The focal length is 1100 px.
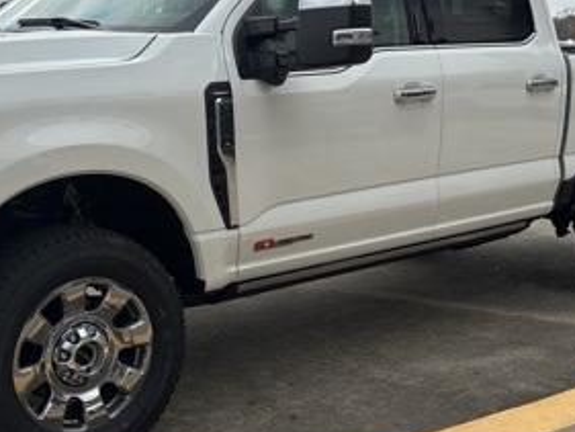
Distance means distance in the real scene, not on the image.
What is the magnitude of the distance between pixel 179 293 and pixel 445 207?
5.00 ft

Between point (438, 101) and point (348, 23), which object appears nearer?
point (348, 23)

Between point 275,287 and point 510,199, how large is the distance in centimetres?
159

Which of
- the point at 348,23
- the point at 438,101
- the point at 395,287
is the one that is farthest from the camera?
the point at 395,287

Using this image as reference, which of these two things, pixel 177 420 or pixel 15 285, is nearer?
pixel 15 285

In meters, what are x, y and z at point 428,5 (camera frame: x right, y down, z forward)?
(0.64, -0.96, 5.10)

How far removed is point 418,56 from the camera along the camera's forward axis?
4.89 m

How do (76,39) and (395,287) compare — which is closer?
(76,39)

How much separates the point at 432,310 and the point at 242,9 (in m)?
2.58

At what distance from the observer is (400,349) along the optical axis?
5360 mm

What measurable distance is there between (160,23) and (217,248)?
0.89 metres

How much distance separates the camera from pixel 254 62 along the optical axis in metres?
4.08

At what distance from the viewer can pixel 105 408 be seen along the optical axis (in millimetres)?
3799

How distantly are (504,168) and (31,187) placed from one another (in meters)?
2.70

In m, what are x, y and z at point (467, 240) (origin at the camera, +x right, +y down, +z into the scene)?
(0.87, 0.12, 5.37)

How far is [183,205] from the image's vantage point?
3.94 meters

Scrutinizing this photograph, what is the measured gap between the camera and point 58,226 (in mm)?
3704

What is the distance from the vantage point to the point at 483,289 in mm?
6705

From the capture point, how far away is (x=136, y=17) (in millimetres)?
4335

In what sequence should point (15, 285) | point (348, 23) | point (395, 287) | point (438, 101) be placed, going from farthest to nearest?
point (395, 287) → point (438, 101) → point (348, 23) → point (15, 285)

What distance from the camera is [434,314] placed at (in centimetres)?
607

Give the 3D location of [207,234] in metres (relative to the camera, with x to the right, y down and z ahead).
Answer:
(-0.30, 0.07, 4.05)

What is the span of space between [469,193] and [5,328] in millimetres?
2560
